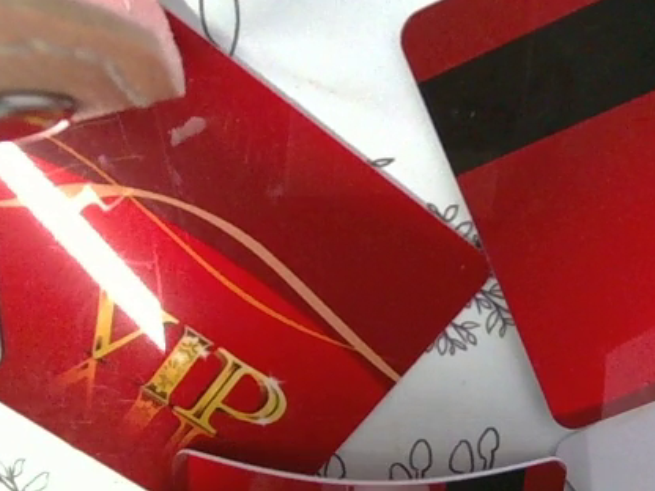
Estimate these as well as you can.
Estimate the real-world distance between pixel (597, 446) and pixel (537, 409).
1.0 cm.

depth of pixel (186, 139)
7.7 cm.

Give the 3D distance separating pixel (60, 476) and pixel (481, 282).
6.2 cm.

